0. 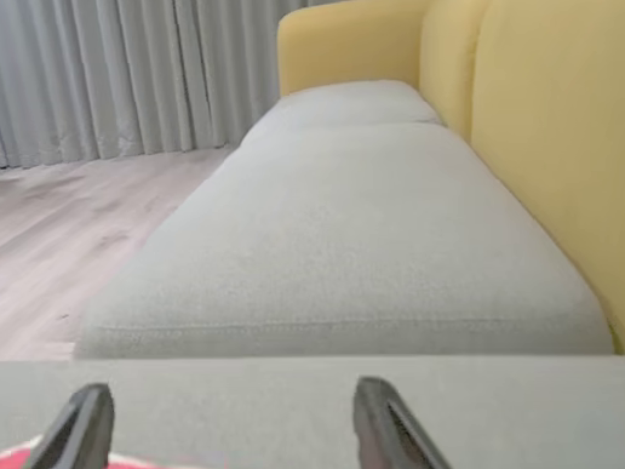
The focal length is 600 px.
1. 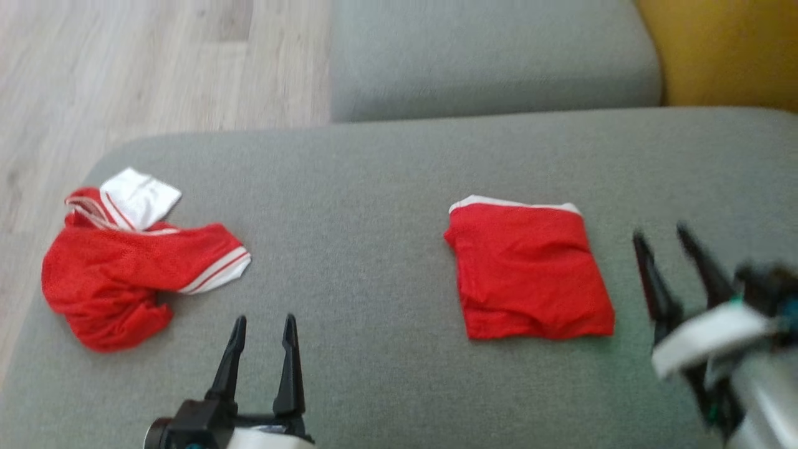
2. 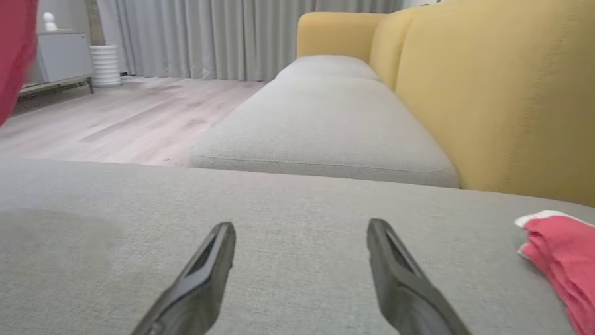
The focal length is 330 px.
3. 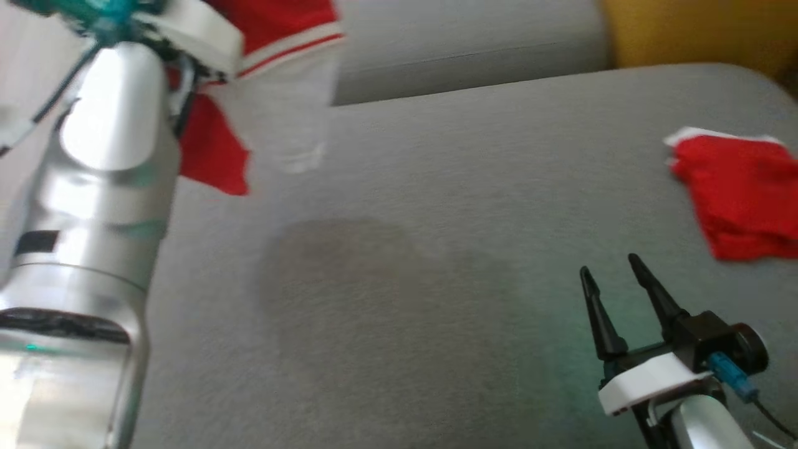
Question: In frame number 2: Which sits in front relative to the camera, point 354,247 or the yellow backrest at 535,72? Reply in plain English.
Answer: point 354,247

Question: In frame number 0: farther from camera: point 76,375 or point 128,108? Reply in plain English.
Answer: Point 128,108 is deeper.

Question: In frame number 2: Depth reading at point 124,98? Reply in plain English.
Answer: Estimated at 2.777 meters.

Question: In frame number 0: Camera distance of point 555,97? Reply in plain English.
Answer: Roughly 0.902 meters from the viewpoint.

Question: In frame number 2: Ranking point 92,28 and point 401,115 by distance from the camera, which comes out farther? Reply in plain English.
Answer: Point 92,28 is more distant.

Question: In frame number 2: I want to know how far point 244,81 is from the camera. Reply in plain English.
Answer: Depth: 3.807 meters.

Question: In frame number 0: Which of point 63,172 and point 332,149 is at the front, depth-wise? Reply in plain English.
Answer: The closer one is point 332,149.

